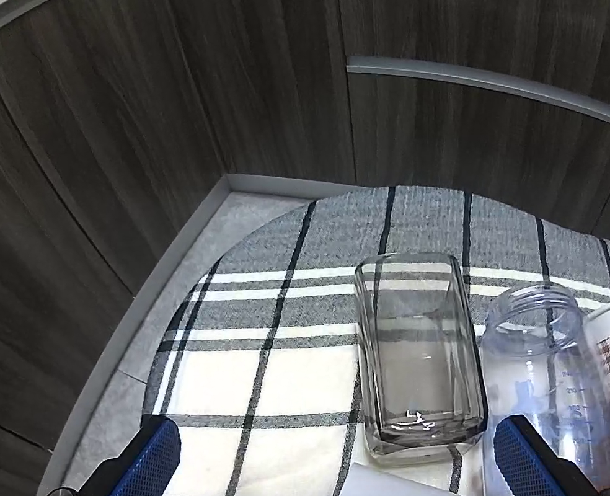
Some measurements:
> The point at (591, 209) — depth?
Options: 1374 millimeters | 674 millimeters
674 millimeters
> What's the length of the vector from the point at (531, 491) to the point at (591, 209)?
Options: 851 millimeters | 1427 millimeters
851 millimeters
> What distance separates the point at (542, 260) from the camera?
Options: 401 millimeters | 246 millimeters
246 millimeters
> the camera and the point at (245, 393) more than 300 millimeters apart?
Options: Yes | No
No
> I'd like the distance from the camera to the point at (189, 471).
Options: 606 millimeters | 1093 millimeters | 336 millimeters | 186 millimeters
186 millimeters
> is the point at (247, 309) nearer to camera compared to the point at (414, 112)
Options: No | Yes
Yes
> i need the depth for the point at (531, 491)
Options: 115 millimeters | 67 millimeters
67 millimeters
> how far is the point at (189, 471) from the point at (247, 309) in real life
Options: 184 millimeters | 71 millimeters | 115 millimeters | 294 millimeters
115 millimeters
